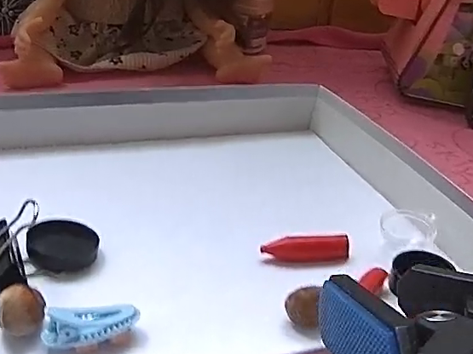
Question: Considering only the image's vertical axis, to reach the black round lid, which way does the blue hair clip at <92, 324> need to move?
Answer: up

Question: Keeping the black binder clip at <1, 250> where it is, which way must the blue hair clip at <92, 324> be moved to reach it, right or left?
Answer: left

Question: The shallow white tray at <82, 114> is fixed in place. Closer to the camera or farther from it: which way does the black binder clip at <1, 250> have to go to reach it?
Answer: farther

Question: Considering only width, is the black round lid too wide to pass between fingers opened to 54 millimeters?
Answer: no

